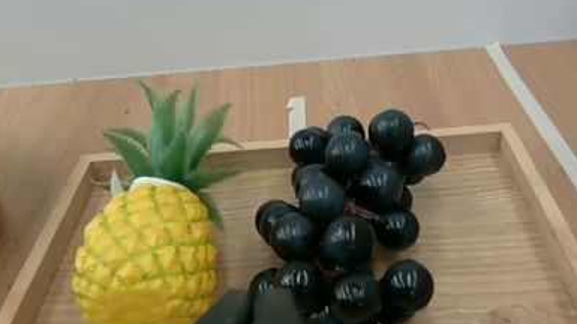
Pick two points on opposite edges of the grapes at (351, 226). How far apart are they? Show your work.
True size ≈ 7.6 cm
Edge pixels: (255, 218), (419, 233)
Apparent size = √((419 - 255)² + (233 - 218)²) = 165 px
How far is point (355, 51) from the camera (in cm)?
48.4
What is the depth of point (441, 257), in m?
0.283
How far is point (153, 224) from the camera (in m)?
0.232
